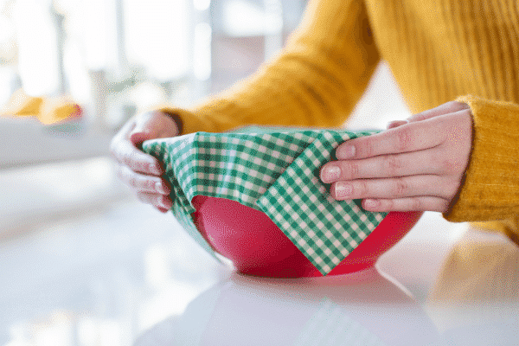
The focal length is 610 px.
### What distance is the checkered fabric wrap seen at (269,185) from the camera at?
60.0 cm.

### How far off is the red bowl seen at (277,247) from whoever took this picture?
64.4 cm.

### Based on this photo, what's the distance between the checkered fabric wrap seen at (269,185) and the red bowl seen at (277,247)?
8.0 cm.

